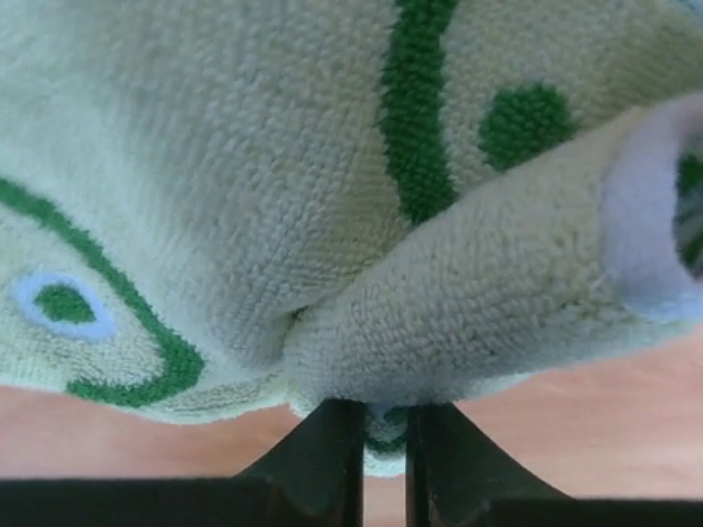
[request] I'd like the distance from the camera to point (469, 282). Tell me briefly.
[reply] Looks like 8.0 cm.
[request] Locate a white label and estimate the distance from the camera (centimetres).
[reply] I don't see the white label anywhere in the frame.
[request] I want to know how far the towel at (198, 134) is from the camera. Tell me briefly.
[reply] It's about 8.6 cm away.
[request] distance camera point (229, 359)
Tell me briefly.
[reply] Its depth is about 12.2 cm.
